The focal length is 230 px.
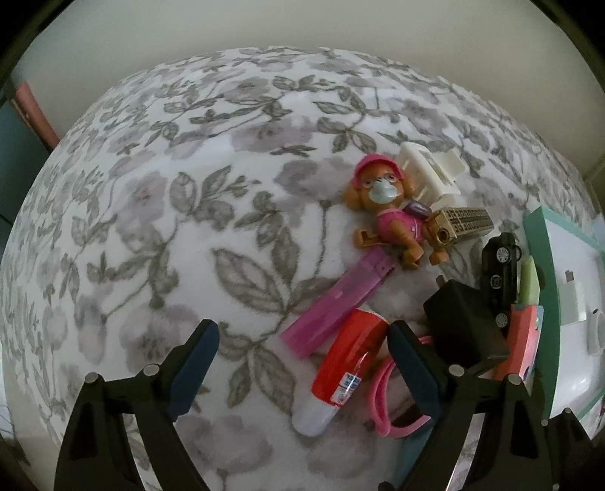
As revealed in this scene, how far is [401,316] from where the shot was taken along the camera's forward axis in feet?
0.43

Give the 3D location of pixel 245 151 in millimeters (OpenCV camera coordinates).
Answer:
(-47, -91, 177)

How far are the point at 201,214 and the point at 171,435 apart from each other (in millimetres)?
147

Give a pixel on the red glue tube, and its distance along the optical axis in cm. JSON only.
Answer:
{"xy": [342, 371], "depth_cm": 10.4}

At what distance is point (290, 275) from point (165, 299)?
88 mm

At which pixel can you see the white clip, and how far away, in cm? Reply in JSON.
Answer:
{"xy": [431, 170], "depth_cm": 13.7}

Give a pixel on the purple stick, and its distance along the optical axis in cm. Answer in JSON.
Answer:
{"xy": [336, 306], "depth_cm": 12.6}

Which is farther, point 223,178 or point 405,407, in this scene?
point 223,178

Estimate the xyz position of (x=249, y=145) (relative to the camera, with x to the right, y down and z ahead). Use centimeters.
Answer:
(-4.5, -9.8, 18.0)

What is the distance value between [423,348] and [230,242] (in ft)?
0.42

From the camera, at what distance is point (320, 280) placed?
14.1 cm

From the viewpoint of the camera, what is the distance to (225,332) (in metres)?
0.13

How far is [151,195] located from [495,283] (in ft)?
0.91

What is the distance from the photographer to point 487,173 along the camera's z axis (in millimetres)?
175

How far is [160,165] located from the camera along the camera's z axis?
0.584 feet

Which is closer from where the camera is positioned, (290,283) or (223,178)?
(290,283)

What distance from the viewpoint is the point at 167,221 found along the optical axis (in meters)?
0.16

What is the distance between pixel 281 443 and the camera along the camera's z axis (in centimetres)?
10.6

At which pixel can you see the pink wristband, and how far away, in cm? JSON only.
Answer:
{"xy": [382, 396], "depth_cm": 10.4}

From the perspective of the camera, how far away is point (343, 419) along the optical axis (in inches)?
4.38

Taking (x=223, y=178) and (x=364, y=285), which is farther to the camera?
(x=223, y=178)
